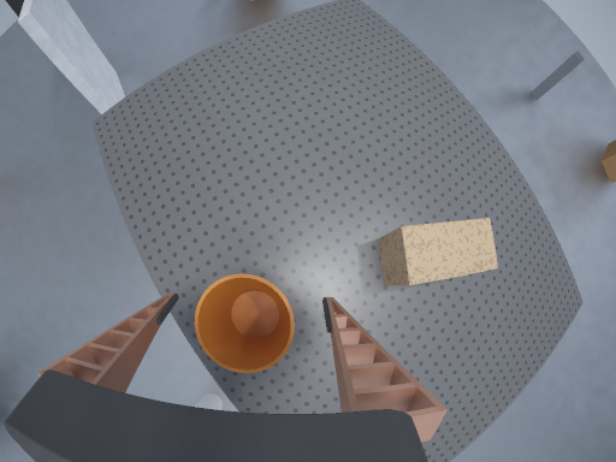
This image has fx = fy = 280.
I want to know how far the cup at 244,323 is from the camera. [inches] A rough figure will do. 11 inches, roughly.
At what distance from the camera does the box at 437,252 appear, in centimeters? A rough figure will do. That's 24 centimeters.
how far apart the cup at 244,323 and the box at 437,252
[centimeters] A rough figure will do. That's roughly 21 centimeters.
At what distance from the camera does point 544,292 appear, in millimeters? 315 millimeters, roughly.
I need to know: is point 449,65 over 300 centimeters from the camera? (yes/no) No.
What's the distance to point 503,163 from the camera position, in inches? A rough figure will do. 14 inches from the camera.
